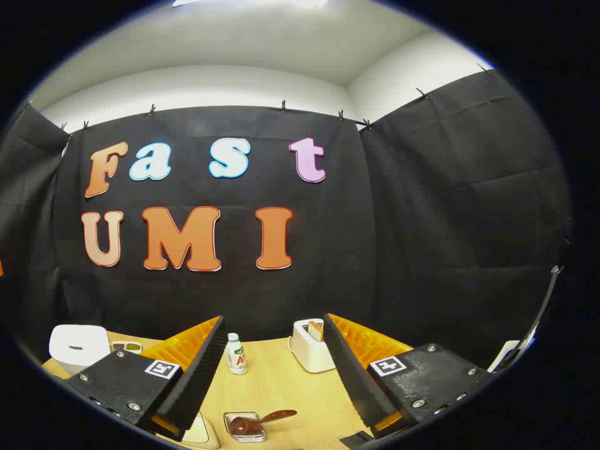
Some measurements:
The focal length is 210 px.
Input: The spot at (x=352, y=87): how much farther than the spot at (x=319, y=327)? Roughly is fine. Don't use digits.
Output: One hundred twenty centimetres.
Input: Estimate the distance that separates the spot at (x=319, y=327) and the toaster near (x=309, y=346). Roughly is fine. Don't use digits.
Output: Eight centimetres.
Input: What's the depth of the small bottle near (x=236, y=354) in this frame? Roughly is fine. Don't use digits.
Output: Forty-nine centimetres.
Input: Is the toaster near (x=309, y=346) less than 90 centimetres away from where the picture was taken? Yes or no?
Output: Yes.
